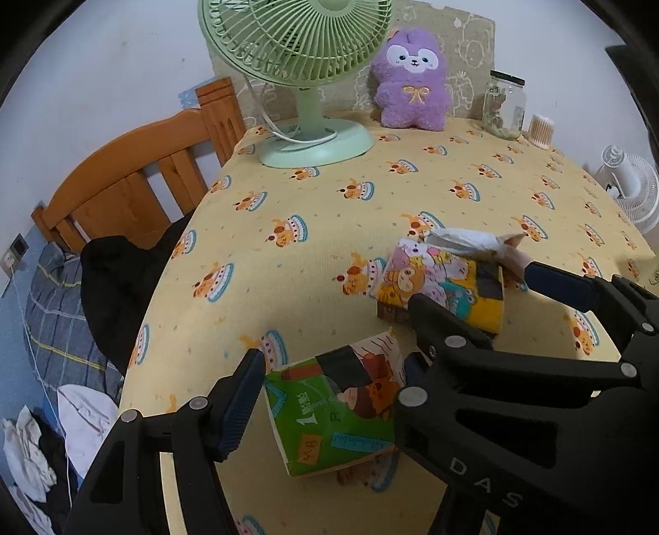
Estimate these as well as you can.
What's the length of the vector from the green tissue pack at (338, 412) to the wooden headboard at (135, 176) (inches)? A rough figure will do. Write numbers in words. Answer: Twenty-eight inches.
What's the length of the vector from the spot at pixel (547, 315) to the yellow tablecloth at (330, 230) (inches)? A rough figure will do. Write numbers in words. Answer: Seven inches.
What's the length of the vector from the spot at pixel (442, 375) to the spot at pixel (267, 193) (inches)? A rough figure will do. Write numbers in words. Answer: Ten inches.
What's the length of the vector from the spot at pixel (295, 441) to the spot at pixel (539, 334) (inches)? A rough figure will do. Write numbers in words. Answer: Seven inches.
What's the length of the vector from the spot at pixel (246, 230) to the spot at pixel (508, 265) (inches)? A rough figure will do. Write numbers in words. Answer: Nine inches.
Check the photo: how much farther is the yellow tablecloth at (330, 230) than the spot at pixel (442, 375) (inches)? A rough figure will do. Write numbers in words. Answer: Six inches.
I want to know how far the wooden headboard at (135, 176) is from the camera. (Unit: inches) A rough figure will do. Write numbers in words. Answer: Nineteen inches.
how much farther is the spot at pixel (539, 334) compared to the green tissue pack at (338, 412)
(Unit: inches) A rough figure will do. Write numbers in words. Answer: One inch.
